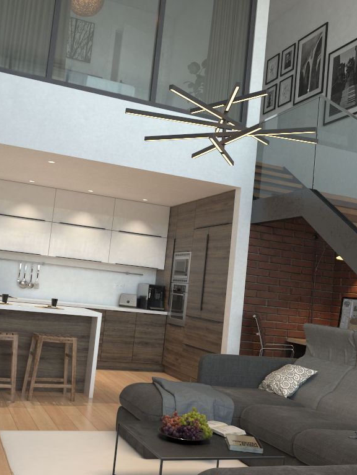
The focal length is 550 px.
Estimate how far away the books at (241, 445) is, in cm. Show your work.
Opposite edges: (225, 441), (261, 445)
Physical span ~ 19.9 cm
Span in the image = sqrt((261 - 225)**2 + (445 - 441)**2) = 36 px
Depth = focal length * physical span / span in the image = 550 * 19.9 / 36 = 304.0 cm
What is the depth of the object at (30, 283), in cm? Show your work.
Opposite edges: (32, 263), (32, 288)
Physical span ~ 34.2 cm
Span in the image = 288 - 263 = 25 px
Depth = focal length * physical span / span in the image = 550 * 34.2 / 25 = 752.4 cm
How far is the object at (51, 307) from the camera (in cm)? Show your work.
Opposite edges: (35, 306), (64, 308)
Physical span ~ 29.6 cm
Span in the image = sqrt((64 - 35)**2 + (308 - 306)**2) = 29 px
Depth = focal length * physical span / span in the image = 550 * 29.6 / 29 = 561.4 cm
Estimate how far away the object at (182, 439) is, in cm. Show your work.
Opposite edges: (157, 430), (208, 442)
Physical span ~ 28.7 cm
Span in the image = sqrt((208 - 157)**2 + (442 - 430)**2) = 52 px
Depth = focal length * physical span / span in the image = 550 * 28.7 / 52 = 303.6 cm
